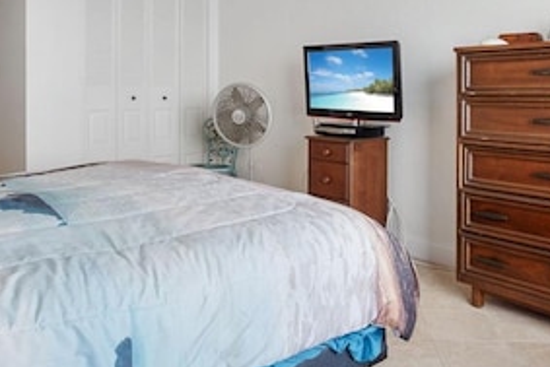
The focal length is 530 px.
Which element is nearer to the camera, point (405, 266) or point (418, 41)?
point (405, 266)

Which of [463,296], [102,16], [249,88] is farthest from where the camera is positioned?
[102,16]

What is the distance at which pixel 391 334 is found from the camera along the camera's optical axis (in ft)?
8.64

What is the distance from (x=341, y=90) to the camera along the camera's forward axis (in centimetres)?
363

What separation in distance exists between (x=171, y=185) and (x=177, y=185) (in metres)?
0.02

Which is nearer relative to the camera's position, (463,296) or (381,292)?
(381,292)

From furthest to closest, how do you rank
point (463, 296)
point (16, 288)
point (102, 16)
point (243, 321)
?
point (102, 16)
point (463, 296)
point (243, 321)
point (16, 288)

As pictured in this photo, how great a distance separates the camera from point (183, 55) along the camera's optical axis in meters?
5.09

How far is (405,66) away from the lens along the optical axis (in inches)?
139

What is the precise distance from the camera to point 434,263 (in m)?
3.56

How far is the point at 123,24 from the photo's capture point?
4.69 metres

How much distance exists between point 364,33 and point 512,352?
2318mm

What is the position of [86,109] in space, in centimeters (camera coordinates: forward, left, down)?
(464, 162, -66)

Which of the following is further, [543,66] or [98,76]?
[98,76]

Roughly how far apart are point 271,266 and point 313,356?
35 centimetres

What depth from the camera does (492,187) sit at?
8.70 ft

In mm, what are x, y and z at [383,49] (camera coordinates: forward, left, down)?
(3278, -696, -860)

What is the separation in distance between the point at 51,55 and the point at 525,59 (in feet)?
11.7

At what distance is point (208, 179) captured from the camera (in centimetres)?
213

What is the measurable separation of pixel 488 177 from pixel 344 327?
4.72 feet

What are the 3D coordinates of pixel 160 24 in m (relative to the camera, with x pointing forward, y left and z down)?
(4.89, 1.08, -1.51)

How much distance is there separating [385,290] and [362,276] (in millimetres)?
125

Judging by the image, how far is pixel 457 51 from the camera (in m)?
2.67
